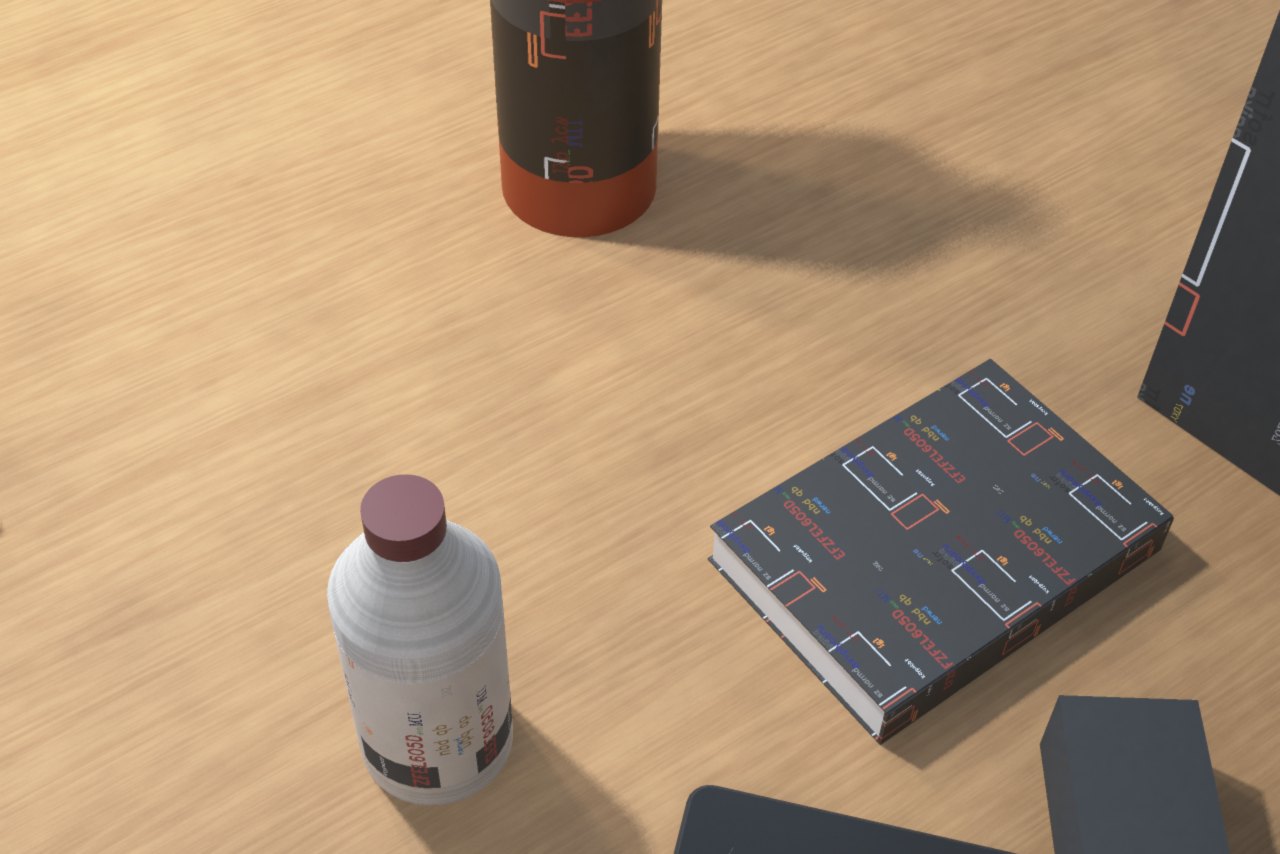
**Question:** Could you work out the distance between the bottle at (422, 646) and the book at (936, 546)? Give it in inches. No need to be exact.
**Answer:** 10

**Question:** Give the depth of the book at (936, 546) relative to the camera. Give it in inches. No need to be exact.
**Answer:** 30

**Question:** Where along the depth axis is the bottle at (422, 646), counting from the camera? Give it in inches. No need to be exact.
**Answer:** 24

**Question:** Depth of pixel (199, 97) from the viewer? Give it in inches. No need to be exact.
**Answer:** 40

**Question:** depth of pixel (329, 672)
Give it in inches. No need to be exact.
**Answer:** 30

**Question:** What's the depth to pixel (774, 624)? Give it in inches. No need to be exact.
**Answer:** 30

